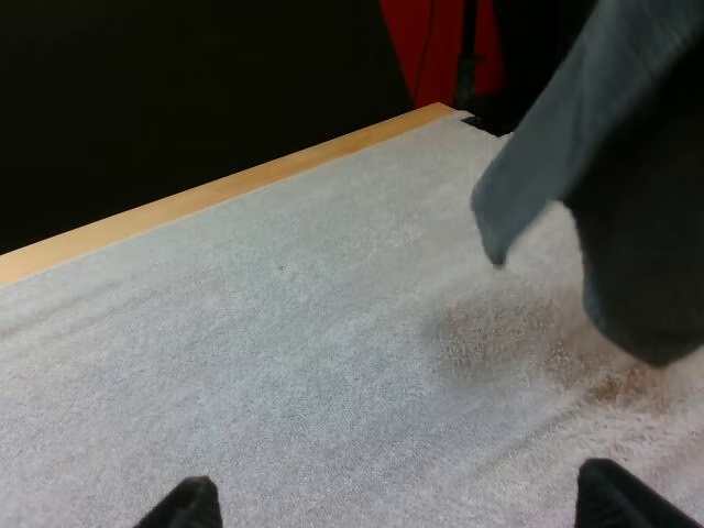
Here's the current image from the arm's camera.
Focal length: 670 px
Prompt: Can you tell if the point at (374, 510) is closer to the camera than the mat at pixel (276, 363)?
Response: yep

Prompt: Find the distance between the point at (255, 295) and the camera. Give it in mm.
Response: It's 566 mm away.

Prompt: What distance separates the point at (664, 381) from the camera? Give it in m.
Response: Maybe 0.480 m.

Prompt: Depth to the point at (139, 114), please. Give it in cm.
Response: The camera is 88.4 cm from the point at (139, 114).

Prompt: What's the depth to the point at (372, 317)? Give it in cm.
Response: Approximately 54.0 cm.

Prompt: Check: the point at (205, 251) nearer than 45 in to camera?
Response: yep

